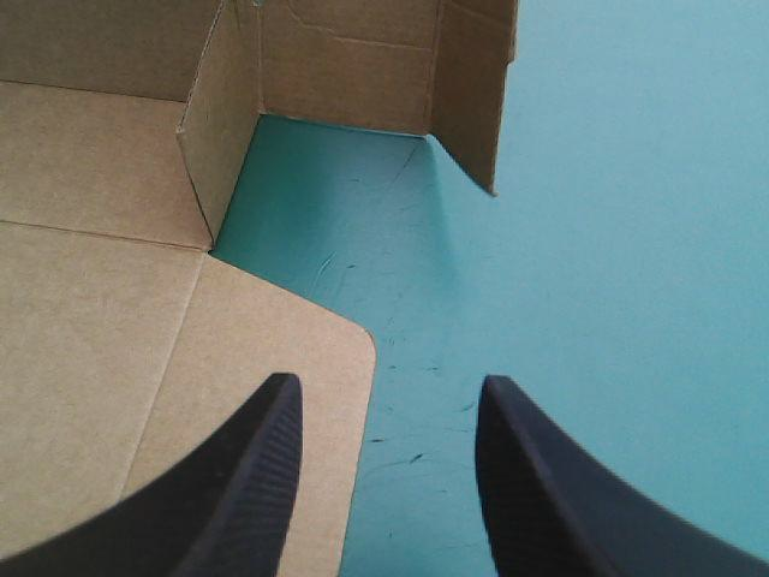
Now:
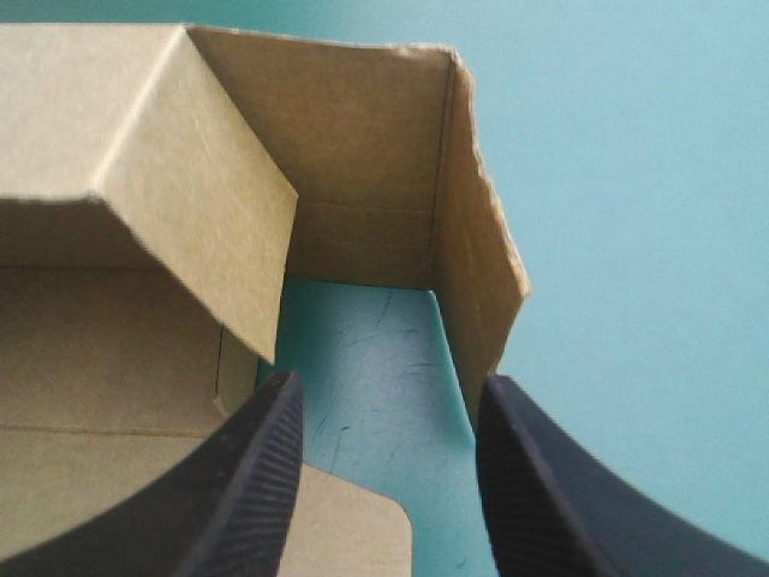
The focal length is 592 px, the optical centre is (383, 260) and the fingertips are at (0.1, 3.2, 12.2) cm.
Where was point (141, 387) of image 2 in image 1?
[107, 195]
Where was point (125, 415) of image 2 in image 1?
[86, 217]
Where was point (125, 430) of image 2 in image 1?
[83, 230]
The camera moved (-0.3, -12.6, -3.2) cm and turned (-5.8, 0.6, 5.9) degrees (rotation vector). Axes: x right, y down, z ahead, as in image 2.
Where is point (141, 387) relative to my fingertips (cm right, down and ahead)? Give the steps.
Match in image 1: (107, 195)
Lens distortion: small
Corrected for the turn = (107, 195) rotated by (5.8, -0.6, -5.9) degrees = (87, 163)
Disparity in y = 163 - 387 = -224 px
Pixels from centre = 163 - 260 = -97 px
Depth = (focal length × move down - pixels from centre × move ahead) / disparity = (592 × (-12.6) - (-97) × (-3.2)) / (-224) = (-7459.2 - 310.4) / (-224) = -7769.6 / (-224) = 34.7 cm
Right of the camera ≈ -14.0 cm
Down from the camera ≈ 7.4 cm
From the fingertips = (right, down, depth) - fingertips = (-14.0, 7.4, 34.7) - (0.1, 3.2, 12.2) = (-14.1, 4.2, 22.5) cm
Would the fingertips close on that exact spot? no
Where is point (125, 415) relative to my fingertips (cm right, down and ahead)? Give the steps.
Match in image 1: (86, 217)
Lens distortion: small
Corrected for the turn = (86, 217) rotated by (5.8, -0.6, -5.9) degrees = (69, 188)
Disparity in y = 188 - 415 = -227 px
Pixels from centre = 188 - 260 = -72 px
Depth = (focal length × move down - pixels from centre × move ahead) / disparity = (592 × (-12.6) - (-72) × (-3.2)) / (-227) = (-7459.2 - 230.4) / (-227) = -7689.6 / (-227) = 33.9 cm
Right of the camera ≈ -14.6 cm
Down from the camera ≈ 8.8 cm
From the fingertips = (right, down, depth) - fingertips = (-14.6, 8.8, 33.9) - (0.1, 3.2, 12.2) = (-14.7, 5.6, 21.7) cm
Would the fingertips close on that exact spot? no
